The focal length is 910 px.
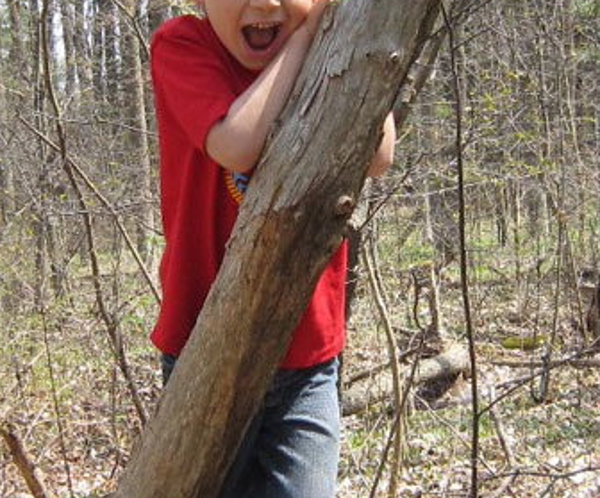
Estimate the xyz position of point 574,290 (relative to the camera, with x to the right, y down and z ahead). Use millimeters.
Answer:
(2477, 375, 8341)

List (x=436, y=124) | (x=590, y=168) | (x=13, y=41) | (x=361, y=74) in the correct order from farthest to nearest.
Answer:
(x=13, y=41) > (x=590, y=168) > (x=436, y=124) > (x=361, y=74)

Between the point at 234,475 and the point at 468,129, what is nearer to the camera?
the point at 234,475

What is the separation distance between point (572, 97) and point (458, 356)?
8.26 feet

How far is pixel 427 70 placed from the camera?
3.22 m

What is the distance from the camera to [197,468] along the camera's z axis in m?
1.78

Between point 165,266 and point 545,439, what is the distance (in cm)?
516

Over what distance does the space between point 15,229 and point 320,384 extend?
6.65 meters

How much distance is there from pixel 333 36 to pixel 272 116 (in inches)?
7.2

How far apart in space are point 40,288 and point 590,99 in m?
6.72

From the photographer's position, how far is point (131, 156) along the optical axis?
30.7 ft

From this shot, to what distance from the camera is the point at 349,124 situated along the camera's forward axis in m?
1.66

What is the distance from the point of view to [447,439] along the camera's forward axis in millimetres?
6296

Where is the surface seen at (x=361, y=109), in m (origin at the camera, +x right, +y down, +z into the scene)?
(0.11, -0.25, 1.66)

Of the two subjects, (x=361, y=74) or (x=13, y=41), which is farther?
(x=13, y=41)

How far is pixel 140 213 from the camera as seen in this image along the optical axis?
638 cm

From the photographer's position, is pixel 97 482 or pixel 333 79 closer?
pixel 333 79

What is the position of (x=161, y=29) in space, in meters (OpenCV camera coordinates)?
(-0.30, -0.47, 1.95)

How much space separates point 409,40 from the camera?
66.1 inches

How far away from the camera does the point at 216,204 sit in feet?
6.52

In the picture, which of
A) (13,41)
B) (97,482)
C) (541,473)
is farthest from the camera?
(13,41)

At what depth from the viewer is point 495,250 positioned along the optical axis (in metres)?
9.17

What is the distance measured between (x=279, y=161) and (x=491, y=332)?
8600 mm
